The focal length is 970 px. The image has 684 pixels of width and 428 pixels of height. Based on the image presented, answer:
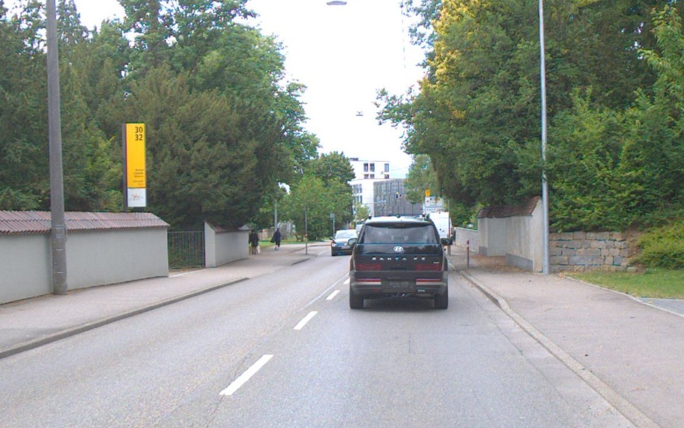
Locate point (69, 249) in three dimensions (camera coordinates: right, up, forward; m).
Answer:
(-6.83, -0.86, 24.52)

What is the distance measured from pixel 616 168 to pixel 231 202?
67.6 feet

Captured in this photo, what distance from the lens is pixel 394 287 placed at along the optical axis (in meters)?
17.6

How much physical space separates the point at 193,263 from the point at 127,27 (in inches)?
638

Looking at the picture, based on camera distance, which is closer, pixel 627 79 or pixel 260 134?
pixel 627 79

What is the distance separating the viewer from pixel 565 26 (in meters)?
33.0

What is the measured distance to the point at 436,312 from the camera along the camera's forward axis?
1875 cm

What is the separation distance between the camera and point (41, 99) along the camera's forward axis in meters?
25.3

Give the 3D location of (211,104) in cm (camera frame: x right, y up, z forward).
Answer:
(-603, 483, 4522)

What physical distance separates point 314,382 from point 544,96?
20162mm

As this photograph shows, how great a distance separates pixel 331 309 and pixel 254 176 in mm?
28788

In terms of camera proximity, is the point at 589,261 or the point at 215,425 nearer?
the point at 215,425

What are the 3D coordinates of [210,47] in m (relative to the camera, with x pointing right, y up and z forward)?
(-7.03, 8.46, 52.24)

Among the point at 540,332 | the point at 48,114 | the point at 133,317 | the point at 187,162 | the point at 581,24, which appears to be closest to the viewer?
the point at 540,332

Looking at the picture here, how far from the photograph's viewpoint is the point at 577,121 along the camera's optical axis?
92.5ft

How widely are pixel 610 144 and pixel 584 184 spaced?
138 cm

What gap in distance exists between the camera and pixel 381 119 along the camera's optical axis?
3554 centimetres

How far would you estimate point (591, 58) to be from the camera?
33245 mm

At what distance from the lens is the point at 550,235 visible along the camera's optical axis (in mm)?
28817

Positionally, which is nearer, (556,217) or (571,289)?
(571,289)

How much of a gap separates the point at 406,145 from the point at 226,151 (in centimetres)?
1309

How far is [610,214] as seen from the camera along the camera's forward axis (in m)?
27.5

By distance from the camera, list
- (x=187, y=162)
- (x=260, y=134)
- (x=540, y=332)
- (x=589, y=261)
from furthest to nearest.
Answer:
(x=260, y=134), (x=187, y=162), (x=589, y=261), (x=540, y=332)
